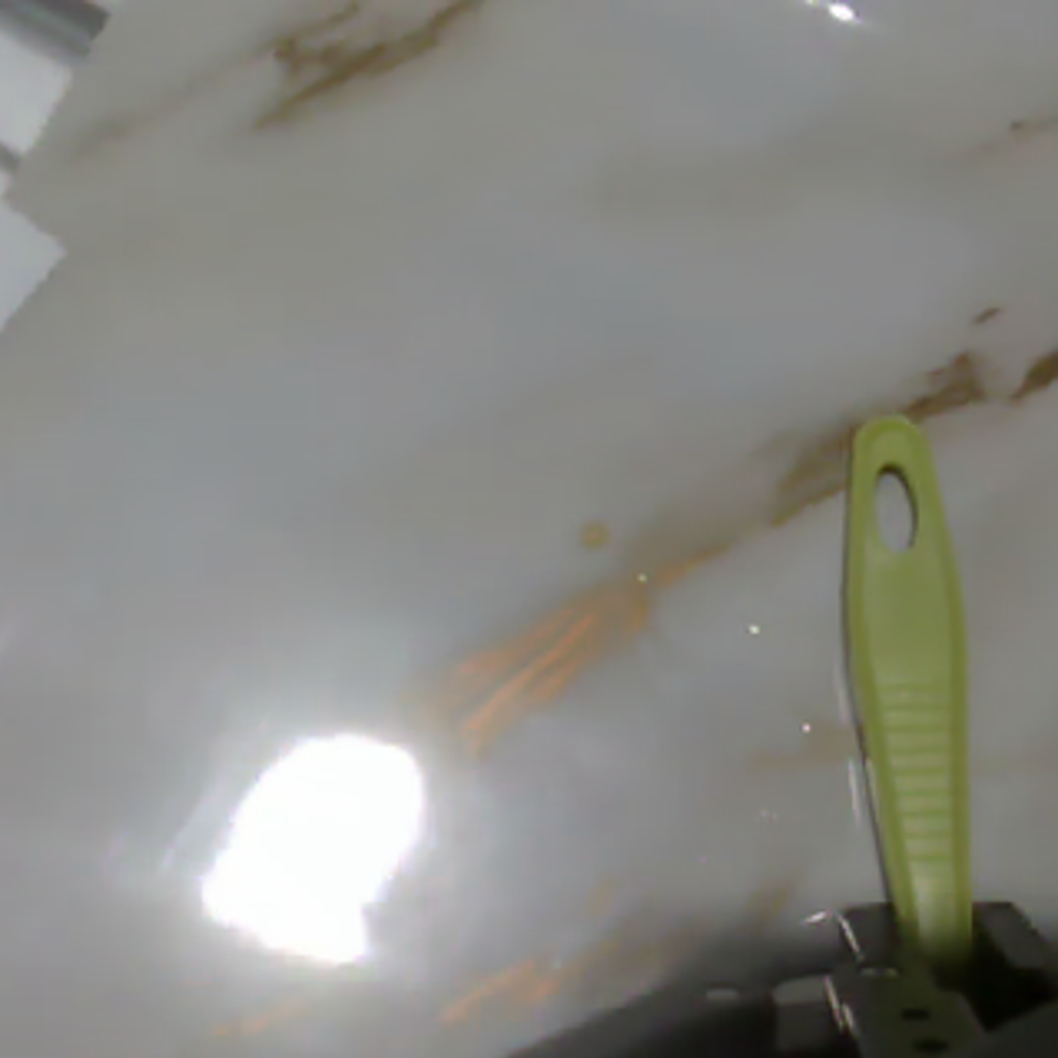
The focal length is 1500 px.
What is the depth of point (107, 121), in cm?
22.5
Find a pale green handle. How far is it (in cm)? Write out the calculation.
Position in the image: (900, 585)
Edge pixels: (852, 701), (961, 695)
Span in the image = √((961 - 852)² + (701 - 695)²) = 109 px
Real span ≈ 1.6 cm
Distance = focal length · real span / span in the image = 1500 · 1.6 / 109 = 22.0 cm
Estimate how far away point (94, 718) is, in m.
0.21
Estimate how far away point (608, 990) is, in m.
0.21
